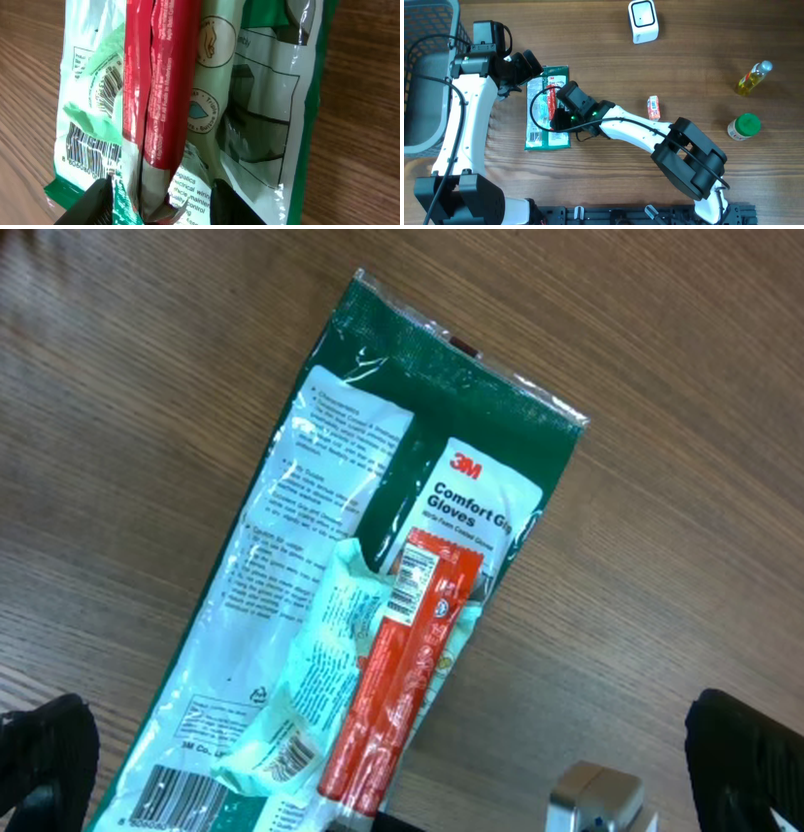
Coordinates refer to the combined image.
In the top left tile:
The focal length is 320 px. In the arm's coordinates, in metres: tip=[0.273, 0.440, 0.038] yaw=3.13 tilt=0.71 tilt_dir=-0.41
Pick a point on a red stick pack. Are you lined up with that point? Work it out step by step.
Red stick pack: at (165, 51)
Going straight down, the gripper lands at: (160, 194)
Gap right in the image ≈ 0.009 m
Gap up in the image ≈ 0.044 m
Image right, in the arm's axes = (cos(yaw), sin(yaw)) = (cos(3.13), sin(3.13)) = (-1.000, 0.012)
Image up, in the arm's axes = (-sin(yaw), cos(yaw)) = (-0.012, -1.000)
Move = gap right × image right + gap up × image up = 0.009 × (-1.000, 0.012) + 0.044 × (-0.012, -1.000) = (-0.010, -0.044) m
Goal = tip + move = (0.273, 0.440) + (-0.010, -0.044) = (0.263, 0.396) m
Distance to move = √((-0.010)² + (-0.044)²) = 0.045 m
Lined up (within 0.02 m)? 0.045 ≥ 0.02, so no
